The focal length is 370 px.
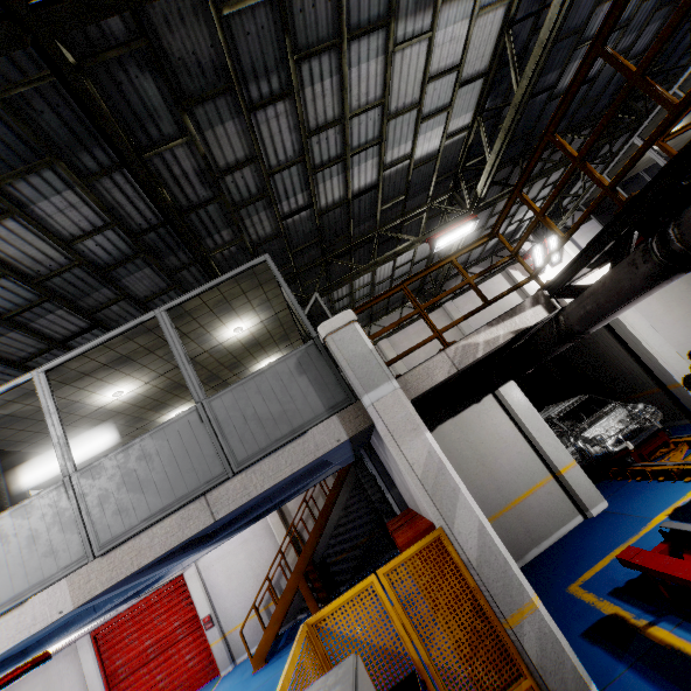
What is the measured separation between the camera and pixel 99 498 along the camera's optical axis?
17.3ft

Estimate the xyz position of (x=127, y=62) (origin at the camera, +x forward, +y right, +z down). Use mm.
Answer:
(4855, -2840, -3705)

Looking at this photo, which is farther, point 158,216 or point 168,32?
point 158,216

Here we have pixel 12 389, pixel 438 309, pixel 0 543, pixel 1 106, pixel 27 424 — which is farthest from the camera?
pixel 438 309

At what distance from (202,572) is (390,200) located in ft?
52.0

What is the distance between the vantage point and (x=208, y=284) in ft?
20.7

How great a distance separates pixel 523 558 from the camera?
26.1 feet

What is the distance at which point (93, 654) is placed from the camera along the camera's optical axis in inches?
575

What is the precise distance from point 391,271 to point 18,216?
37.5 ft

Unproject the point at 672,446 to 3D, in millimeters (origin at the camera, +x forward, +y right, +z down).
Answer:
(8492, 7549, 2317)

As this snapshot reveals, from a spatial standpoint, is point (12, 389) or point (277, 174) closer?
point (12, 389)

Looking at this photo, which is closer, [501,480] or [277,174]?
[277,174]

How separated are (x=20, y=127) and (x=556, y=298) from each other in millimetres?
7854

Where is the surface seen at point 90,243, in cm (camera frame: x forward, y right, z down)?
(684, -462, -186)

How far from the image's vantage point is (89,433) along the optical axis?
332 inches

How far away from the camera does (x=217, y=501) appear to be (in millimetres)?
5164

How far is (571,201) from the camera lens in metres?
19.5

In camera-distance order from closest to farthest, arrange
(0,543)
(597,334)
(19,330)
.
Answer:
(0,543) → (19,330) → (597,334)

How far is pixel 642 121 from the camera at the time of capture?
40.8ft

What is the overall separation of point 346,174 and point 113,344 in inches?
240

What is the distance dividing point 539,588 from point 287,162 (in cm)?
940

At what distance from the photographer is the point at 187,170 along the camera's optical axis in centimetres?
660

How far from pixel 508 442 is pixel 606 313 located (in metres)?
5.03
